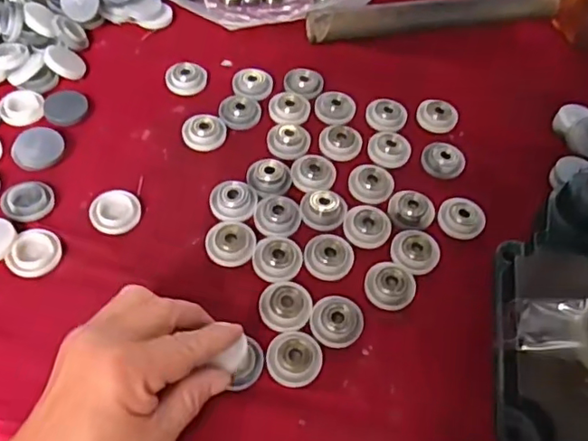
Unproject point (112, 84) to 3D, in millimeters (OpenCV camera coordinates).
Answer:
(-153, -115, 476)

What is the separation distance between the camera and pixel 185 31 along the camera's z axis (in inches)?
20.60

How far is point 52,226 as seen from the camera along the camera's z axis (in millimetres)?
391

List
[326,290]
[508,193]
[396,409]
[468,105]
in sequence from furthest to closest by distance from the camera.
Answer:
[468,105] → [508,193] → [326,290] → [396,409]

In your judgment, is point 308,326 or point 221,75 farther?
point 221,75

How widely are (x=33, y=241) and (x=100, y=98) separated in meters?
0.14

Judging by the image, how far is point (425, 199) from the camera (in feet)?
1.36

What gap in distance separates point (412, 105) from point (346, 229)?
0.469 ft

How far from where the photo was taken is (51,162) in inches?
16.51

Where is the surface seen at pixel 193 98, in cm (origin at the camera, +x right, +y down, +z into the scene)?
(-8.5, -10.3, 47.9)

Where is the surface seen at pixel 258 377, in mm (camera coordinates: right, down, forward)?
(-22, 95, 342)

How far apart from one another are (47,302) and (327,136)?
9.38 inches

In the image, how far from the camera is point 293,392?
0.34 meters

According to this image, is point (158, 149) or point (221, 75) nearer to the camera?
point (158, 149)

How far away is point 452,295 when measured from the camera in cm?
38.6

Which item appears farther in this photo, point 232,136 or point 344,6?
point 344,6

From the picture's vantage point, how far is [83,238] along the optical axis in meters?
0.39

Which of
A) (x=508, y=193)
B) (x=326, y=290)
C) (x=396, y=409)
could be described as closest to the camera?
(x=396, y=409)

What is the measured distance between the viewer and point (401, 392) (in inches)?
13.64

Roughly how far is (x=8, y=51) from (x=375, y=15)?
31.8 cm

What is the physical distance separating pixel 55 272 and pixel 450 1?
41.9 cm

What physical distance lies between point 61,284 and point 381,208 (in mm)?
230

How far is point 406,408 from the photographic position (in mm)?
341
